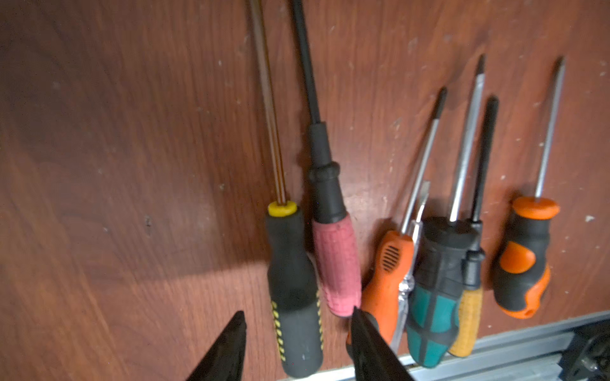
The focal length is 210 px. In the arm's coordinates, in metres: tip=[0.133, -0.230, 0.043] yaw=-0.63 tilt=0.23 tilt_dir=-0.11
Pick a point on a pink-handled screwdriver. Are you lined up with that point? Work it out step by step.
Pink-handled screwdriver: pixel (333, 230)
Where the gripper would land: (297, 294)
Offset right in the picture ≈ 0.019 m
Offset up in the picture ≈ 0.029 m
Picture right, in the arm's axes = (cos(yaw), sin(yaw)) = (cos(-0.63), sin(-0.63)) = (0.808, -0.589)
Picture up, in the arm's axes = (-sin(yaw), cos(yaw)) = (0.589, 0.808)
Move = offset right × picture right + offset up × picture up = 0.019 × (0.808, -0.589) + 0.029 × (0.589, 0.808) = (0.032, 0.012) m
New position = tip + move = (0.133, -0.230) + (0.032, 0.012) = (0.165, -0.218) m
Length of the move = √(0.032² + 0.012²) = 0.034 m
Lined up (within 0.02 m)? 0.034 ≥ 0.02, so no
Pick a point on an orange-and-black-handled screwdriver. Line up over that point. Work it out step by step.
Orange-and-black-handled screwdriver: pixel (522, 271)
Where the gripper would land: (297, 294)
Offset right in the picture ≈ 0.144 m
Offset up in the picture ≈ -0.010 m (measured in the arm's xy plane; from this camera angle, the point appears above the landing spot)
Picture right, in the arm's axes = (cos(yaw), sin(yaw)) = (cos(-0.63), sin(-0.63)) = (0.808, -0.589)
Picture up, in the arm's axes = (-sin(yaw), cos(yaw)) = (0.589, 0.808)
Move = offset right × picture right + offset up × picture up = 0.144 × (0.808, -0.589) + (-0.010) × (0.589, 0.808) = (0.110, -0.093) m
New position = tip + move = (0.133, -0.230) + (0.110, -0.093) = (0.243, -0.323) m
Length of the move = √(0.110² + (-0.093)²) = 0.144 m
Lined up already (within 0.02 m)? 0.144 ≥ 0.02, so no
